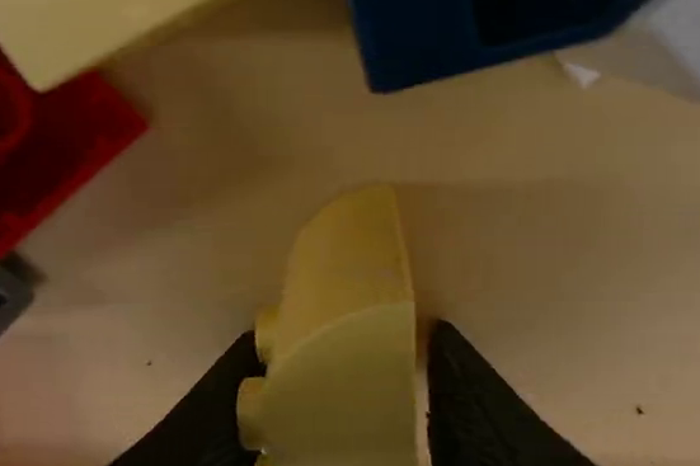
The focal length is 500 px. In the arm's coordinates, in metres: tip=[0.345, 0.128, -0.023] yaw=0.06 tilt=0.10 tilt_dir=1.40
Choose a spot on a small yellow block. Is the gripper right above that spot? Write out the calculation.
Small yellow block: at (346, 384)
Going straight down, the gripper lands at: (346, 352)
Error right in the image: about -0.001 m
Error up in the image: about 0.017 m (as if seen from straight overhead; perspective puts the point's pixel below the landing spot)
Image right, in the arm's axes = (cos(yaw), sin(yaw)) = (cos(0.06), sin(0.06)) = (0.998, 0.060)
Image up, in the arm's axes = (-sin(yaw), cos(yaw)) = (-0.060, 0.998)
Move = error right * image right + error up * image up = -0.001 * (0.998, 0.060) + 0.017 * (-0.060, 0.998) = (-0.002, 0.017) m
Goal = tip + move = (0.345, 0.128) + (-0.002, 0.017) = (0.343, 0.145) m
Distance to move = sqrt((-0.002)^2 + 0.017^2) = 0.017 m
Lined up (within 0.02 m)? 0.017 < 0.02, so yes
